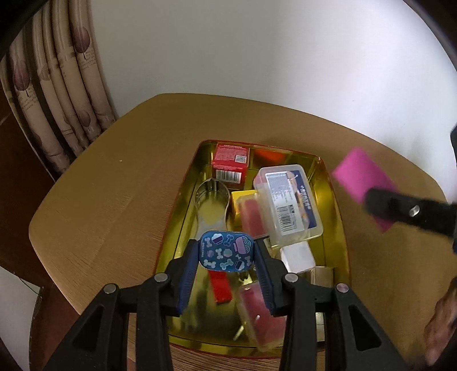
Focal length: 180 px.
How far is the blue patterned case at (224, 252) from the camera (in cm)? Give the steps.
True size ≈ 2.8 cm
Opposite edges: (224, 272), (226, 231)
Apparent size = √((226 - 224)² + (272 - 231)²) = 41 px
Depth = focal length · true size / apparent size = 180 · 2.8 / 41 = 12.3 cm
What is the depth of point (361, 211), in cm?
22.7
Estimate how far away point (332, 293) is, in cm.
6.7
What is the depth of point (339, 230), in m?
0.171
